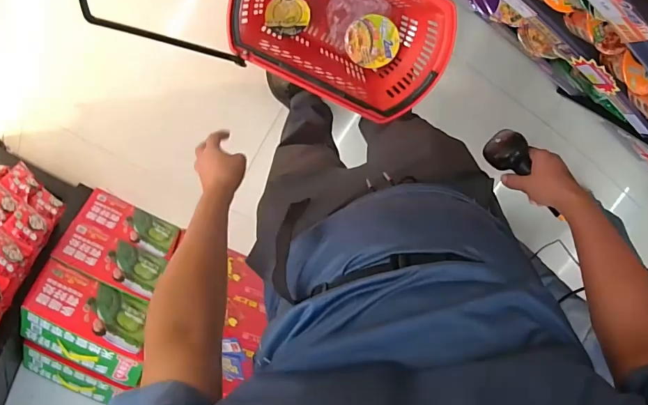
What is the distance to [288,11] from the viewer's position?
0.945 metres

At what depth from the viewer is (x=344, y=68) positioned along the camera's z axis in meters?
1.047

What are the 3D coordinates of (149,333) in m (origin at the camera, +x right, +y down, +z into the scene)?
(-0.180, 0.131, 0.396)

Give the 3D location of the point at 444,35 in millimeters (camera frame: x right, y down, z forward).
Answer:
(250, -356, 836)

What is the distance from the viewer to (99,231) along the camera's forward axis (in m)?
1.104

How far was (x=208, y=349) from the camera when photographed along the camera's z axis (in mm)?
404

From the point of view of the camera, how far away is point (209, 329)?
41.9 centimetres

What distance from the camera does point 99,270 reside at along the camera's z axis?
3.298 feet

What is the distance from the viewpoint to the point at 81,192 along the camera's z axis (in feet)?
3.855

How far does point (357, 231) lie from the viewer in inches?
16.55

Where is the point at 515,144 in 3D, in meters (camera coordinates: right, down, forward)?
(0.269, -0.083, 0.558)

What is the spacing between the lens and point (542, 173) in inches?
20.34
